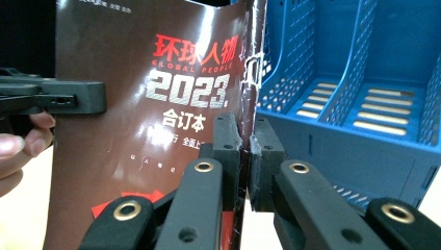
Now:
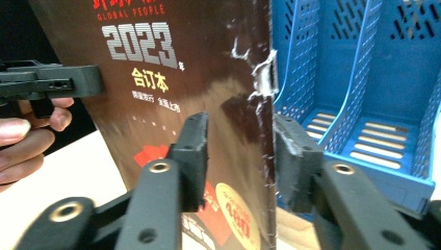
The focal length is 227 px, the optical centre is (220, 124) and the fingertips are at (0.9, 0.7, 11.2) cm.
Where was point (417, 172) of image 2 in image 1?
[425, 138]
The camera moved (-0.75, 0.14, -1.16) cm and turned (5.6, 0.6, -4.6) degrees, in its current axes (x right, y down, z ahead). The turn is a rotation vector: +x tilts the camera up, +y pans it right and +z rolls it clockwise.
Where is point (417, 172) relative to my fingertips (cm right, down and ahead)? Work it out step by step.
Same point in image 1: (425, 138)
Lens distortion: small
Corrected for the turn = (425, 138) rotated by (-5.6, -0.6, 4.6) degrees = (421, 177)
Shift in y = 177 − 172 = 5 px, too small to triangulate
Estimated depth ≈ 22.6 cm
Right of the camera ≈ 19.9 cm
Down from the camera ≈ 4.8 cm
Offset = (right, down, depth) − fingertips = (19.9, 4.8, 22.6) − (0.9, 0.7, 11.2) = (19.0, 4.1, 11.4) cm
Between the fingers? no
